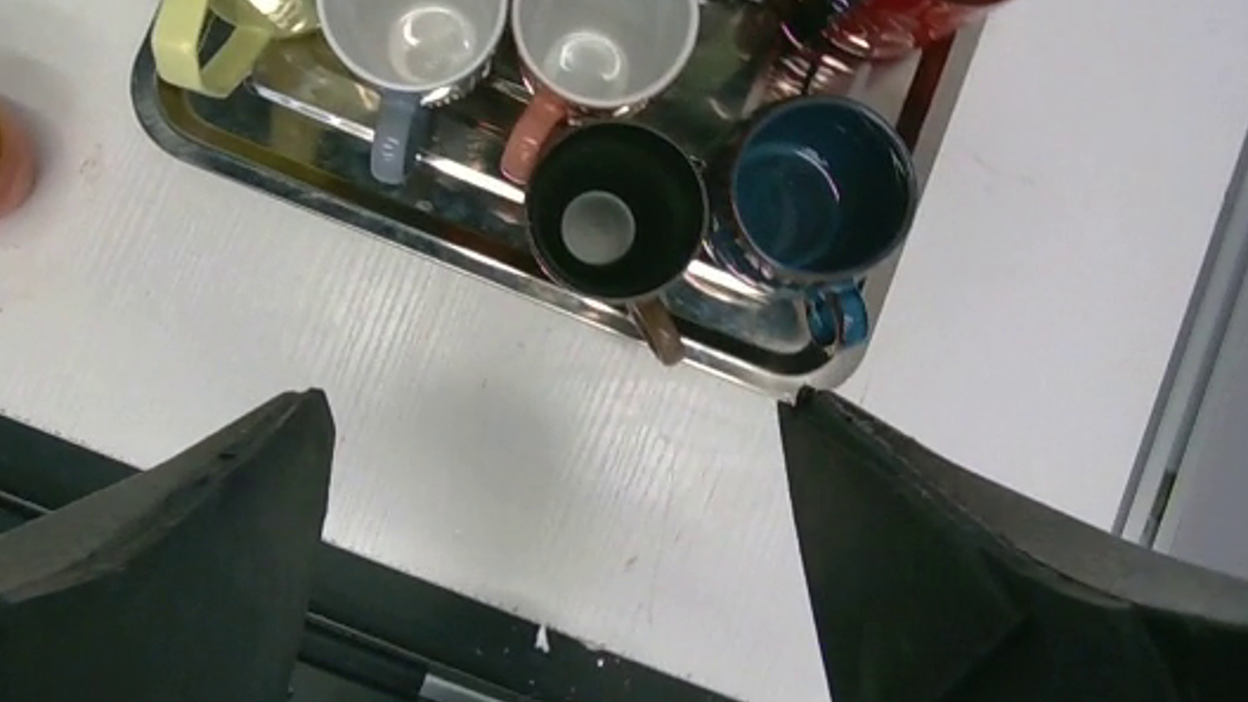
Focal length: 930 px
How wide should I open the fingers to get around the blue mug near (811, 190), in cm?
Approximately 7.9 cm
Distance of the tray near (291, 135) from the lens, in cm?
Approximately 40.6 cm
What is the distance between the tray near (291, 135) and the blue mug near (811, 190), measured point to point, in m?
Approximately 0.234 m
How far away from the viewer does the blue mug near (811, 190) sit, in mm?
Approximately 418 mm
